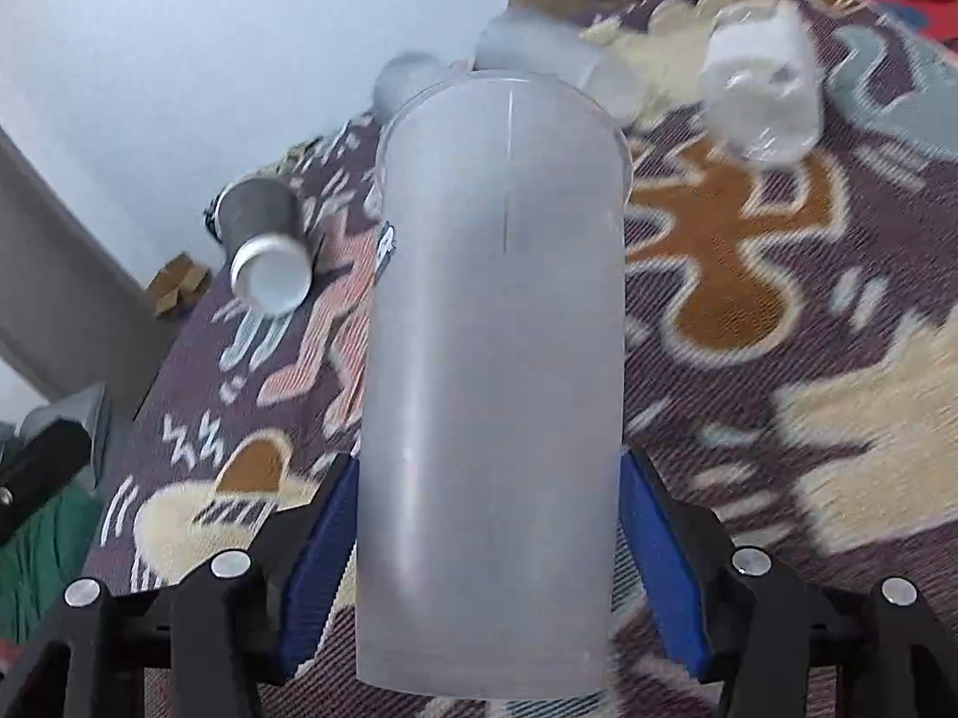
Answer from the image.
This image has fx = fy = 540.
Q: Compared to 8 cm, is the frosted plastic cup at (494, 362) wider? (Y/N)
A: N.
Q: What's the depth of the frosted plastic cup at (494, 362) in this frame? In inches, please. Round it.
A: Its depth is about 4 in.
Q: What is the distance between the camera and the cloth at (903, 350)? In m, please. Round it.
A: Approximately 0.15 m.
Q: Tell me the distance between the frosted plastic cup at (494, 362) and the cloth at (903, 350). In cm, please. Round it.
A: Approximately 15 cm.
